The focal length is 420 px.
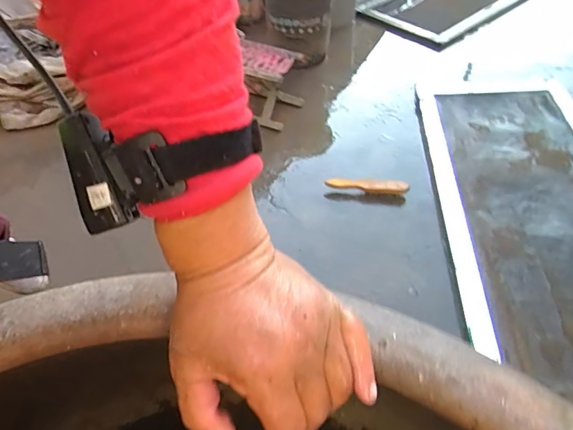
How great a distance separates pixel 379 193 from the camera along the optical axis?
1373 millimetres

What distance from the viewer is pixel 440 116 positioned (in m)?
1.612

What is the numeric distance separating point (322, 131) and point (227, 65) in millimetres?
1465

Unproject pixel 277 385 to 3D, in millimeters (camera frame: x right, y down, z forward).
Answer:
(-5, 90, 221)

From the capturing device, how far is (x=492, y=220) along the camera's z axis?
1278 millimetres

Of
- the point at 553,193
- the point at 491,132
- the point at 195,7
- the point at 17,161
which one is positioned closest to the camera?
the point at 195,7

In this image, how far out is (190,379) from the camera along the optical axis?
0.775 feet

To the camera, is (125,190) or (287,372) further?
(125,190)

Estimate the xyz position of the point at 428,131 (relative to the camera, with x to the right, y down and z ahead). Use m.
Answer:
(0.542, -0.319, 1.601)

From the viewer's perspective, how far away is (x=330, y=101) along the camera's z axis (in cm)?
176.5

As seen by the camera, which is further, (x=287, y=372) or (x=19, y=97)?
(x=19, y=97)

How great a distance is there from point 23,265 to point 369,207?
1.137 m

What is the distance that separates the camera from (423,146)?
5.133 feet

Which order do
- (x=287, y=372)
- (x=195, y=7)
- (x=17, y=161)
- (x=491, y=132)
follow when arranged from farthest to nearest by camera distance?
(x=17, y=161) > (x=491, y=132) > (x=287, y=372) > (x=195, y=7)

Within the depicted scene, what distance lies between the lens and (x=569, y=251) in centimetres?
118.9

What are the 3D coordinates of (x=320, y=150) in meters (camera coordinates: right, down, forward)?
(0.130, -0.242, 1.583)

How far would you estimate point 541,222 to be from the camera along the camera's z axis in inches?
50.10

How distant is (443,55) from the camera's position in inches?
85.38

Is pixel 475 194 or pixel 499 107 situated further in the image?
pixel 499 107

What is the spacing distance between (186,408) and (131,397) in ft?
0.887

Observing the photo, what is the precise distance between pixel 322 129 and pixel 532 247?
2.759ft

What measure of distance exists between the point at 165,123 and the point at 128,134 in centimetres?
2.2

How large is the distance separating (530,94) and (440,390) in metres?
1.866
